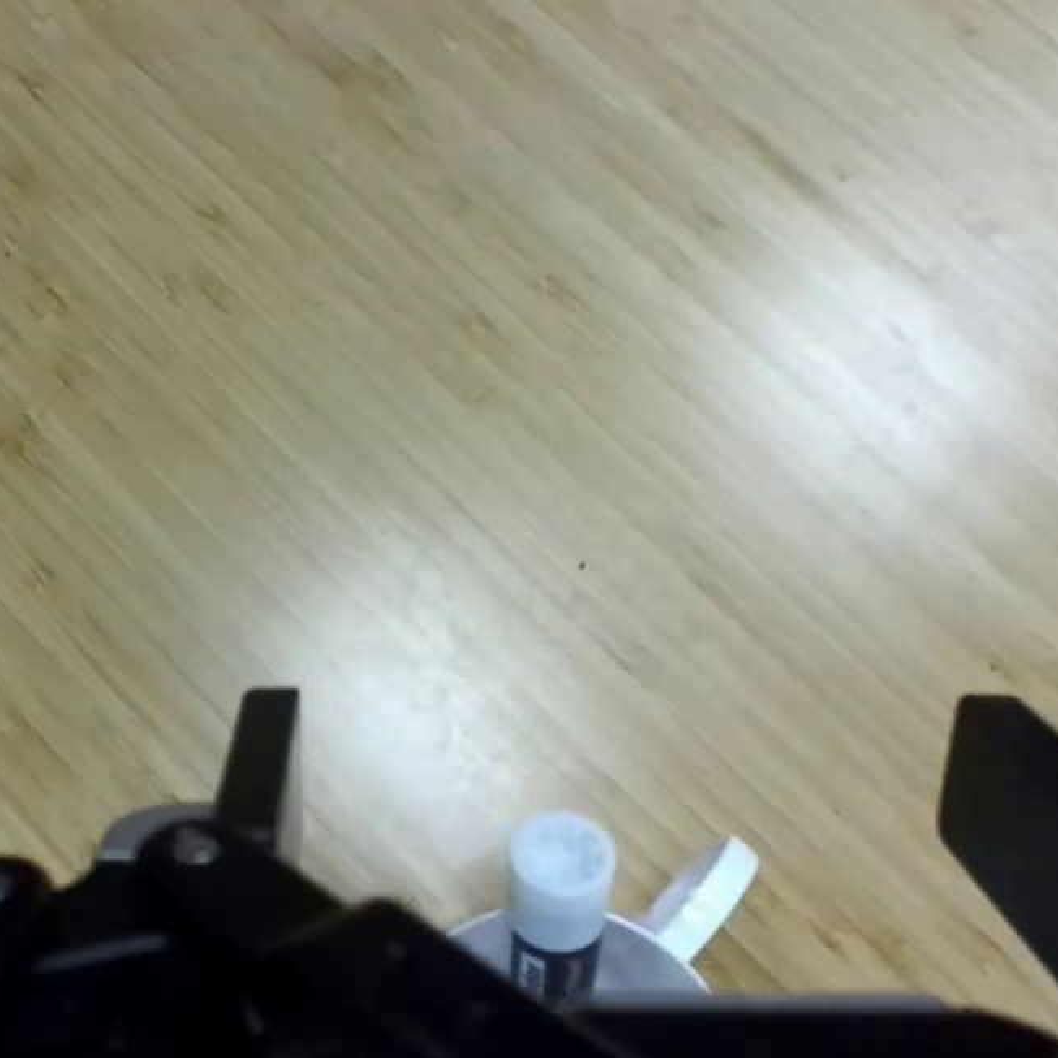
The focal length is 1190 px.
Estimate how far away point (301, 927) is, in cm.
9.8
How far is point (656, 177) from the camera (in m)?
0.36
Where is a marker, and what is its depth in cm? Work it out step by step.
Pixel: (562, 849)
Endpoints: (507, 907), (606, 909)
Size in pixels = √((606 − 507)² + (909 − 907)²) = 99 px
True size ≈ 1.7 cm
Depth = focal length × true size ÷ size in pixels = 1190 × 1.7 ÷ 99 = 20.4 cm
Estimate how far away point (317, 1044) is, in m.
0.09
